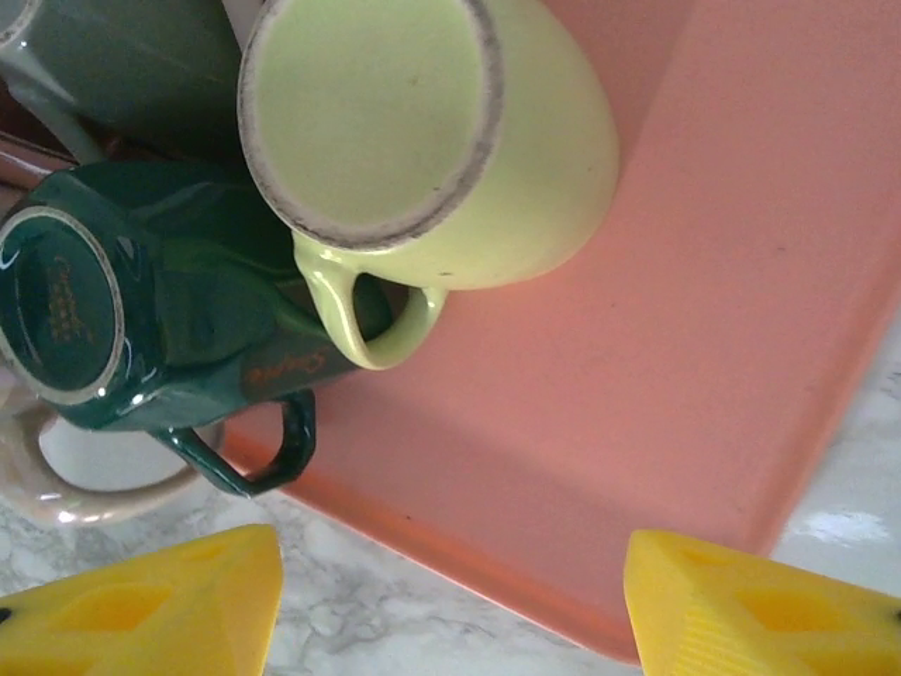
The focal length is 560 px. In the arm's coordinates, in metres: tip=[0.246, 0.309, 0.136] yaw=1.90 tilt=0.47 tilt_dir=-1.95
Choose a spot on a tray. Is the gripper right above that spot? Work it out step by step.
Tray: at (634, 324)
Where the gripper would land: (572, 401)
Gap right in the picture ≈ 0.020 m
Gap up in the picture ≈ 0.029 m
Picture right, in the arm's axes = (cos(yaw), sin(yaw)) = (cos(1.90), sin(1.90)) = (-0.323, 0.946)
Picture up, in the arm's axes = (-sin(yaw), cos(yaw)) = (-0.946, -0.323)
Move = gap right × picture right + gap up × picture up = 0.020 × (-0.323, 0.946) + 0.029 × (-0.946, -0.323) = (-0.034, 0.010) m
Target = tip + move = (0.246, 0.309) + (-0.034, 0.010) = (0.212, 0.319) m
Distance to move = √((-0.034)² + 0.010²) = 0.035 m
Lined up (within 0.02 m)? 0.035 ≥ 0.02, so no
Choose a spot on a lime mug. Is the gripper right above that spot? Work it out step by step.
Lime mug: at (424, 127)
Where the gripper would land: (572, 401)
Gap right in the picture ≈ -0.012 m
Gap up in the picture ≈ 0.074 m
Picture right, in the arm's axes = (cos(yaw), sin(yaw)) = (cos(1.90), sin(1.90)) = (-0.323, 0.946)
Picture up, in the arm's axes = (-sin(yaw), cos(yaw)) = (-0.946, -0.323)
Move = gap right × picture right + gap up × picture up = -0.012 × (-0.323, 0.946) + 0.074 × (-0.946, -0.323) = (-0.066, -0.035) m
Target = tip + move = (0.246, 0.309) + (-0.066, -0.035) = (0.180, 0.274) m
Distance to move = √((-0.066)² + (-0.035)²) = 0.075 m
Lined up (within 0.02 m)? 0.075 ≥ 0.02, so no
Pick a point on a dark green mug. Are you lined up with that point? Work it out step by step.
Dark green mug: at (128, 311)
Where the gripper would land: (572, 401)
Gap right in the picture ≈ -0.080 m
Gap up in the picture ≈ 0.039 m
Picture right, in the arm's axes = (cos(yaw), sin(yaw)) = (cos(1.90), sin(1.90)) = (-0.323, 0.946)
Picture up, in the arm's axes = (-sin(yaw), cos(yaw)) = (-0.946, -0.323)
Move = gap right × picture right + gap up × picture up = -0.080 × (-0.323, 0.946) + 0.039 × (-0.946, -0.323) = (-0.011, -0.088) m
Target = tip + move = (0.246, 0.309) + (-0.011, -0.088) = (0.235, 0.221) m
Distance to move = √((-0.011)² + (-0.088)²) = 0.089 m
Lined up (within 0.02 m)? 0.089 ≥ 0.02, so no
